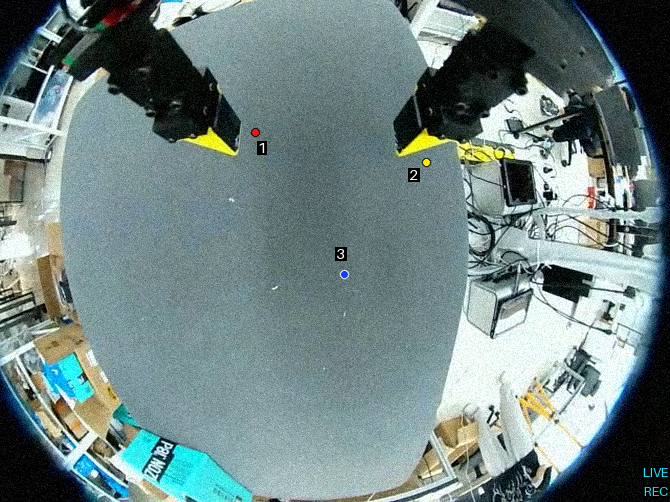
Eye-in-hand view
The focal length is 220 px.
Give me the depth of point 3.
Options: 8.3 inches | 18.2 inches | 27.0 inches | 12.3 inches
8.3 inches
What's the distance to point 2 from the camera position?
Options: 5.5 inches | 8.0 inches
8.0 inches
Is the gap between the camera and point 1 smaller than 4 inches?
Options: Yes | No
No
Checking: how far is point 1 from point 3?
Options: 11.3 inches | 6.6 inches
6.6 inches
